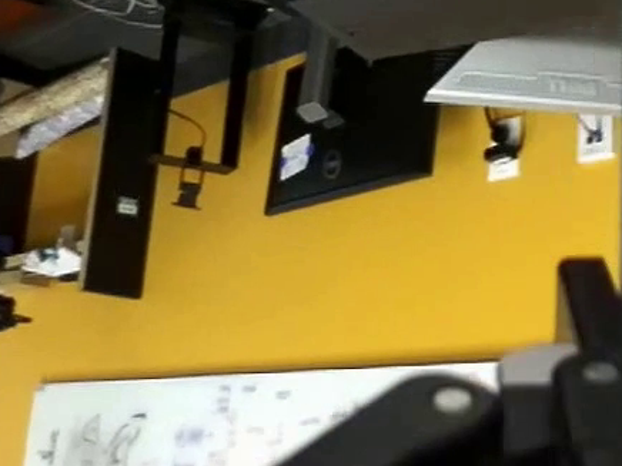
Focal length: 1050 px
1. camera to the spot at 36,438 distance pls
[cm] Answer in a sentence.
The spot at 36,438 is at a depth of 278.9 cm.
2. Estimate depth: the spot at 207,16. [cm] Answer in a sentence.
The spot at 207,16 lies at roughly 252.6 cm from the camera.
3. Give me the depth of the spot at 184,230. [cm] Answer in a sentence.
From the lens, the spot at 184,230 is about 253.4 cm away.
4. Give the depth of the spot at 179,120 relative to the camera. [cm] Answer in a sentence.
The distance from the camera to the spot at 179,120 is 265.2 cm.
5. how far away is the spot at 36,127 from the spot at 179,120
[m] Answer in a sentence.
The segment joining the spot at 179,120 and the spot at 36,127 has a length of 0.681 m.
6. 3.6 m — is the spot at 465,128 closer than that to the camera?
yes
